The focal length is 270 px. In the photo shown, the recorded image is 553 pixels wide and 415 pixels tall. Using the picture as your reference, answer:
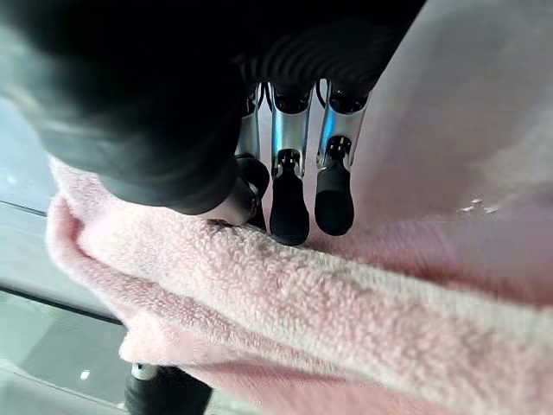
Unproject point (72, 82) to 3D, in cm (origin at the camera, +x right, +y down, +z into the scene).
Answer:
(-2.8, -2.0, 4.1)

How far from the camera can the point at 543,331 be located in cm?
11.9

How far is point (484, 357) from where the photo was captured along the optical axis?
12.2 cm

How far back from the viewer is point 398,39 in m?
0.073

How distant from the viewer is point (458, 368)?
0.124 m

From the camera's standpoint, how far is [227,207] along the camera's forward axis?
98 millimetres

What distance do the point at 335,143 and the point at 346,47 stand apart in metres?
0.065

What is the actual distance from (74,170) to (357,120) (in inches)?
5.16

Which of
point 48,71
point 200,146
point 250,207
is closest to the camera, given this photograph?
point 48,71

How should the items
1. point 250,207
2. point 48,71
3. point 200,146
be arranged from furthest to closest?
point 250,207
point 200,146
point 48,71

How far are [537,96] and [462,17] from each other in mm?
61

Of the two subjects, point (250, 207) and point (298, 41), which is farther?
point (250, 207)

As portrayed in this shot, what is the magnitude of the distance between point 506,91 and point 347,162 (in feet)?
0.329

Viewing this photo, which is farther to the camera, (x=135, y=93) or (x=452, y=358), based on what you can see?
(x=452, y=358)

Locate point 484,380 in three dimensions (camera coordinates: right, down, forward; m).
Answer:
(0.100, 0.073, 0.122)

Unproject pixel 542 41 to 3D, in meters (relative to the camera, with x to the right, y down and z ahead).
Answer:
(0.137, -0.088, 0.129)

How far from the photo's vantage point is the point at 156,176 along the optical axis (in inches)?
2.46

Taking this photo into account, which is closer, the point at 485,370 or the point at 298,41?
the point at 298,41

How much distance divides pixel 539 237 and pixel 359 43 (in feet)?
0.463

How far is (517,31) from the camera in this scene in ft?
0.427

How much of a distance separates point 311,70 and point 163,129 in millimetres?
49

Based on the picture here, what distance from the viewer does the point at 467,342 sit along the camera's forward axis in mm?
125

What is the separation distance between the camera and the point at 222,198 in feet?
0.290
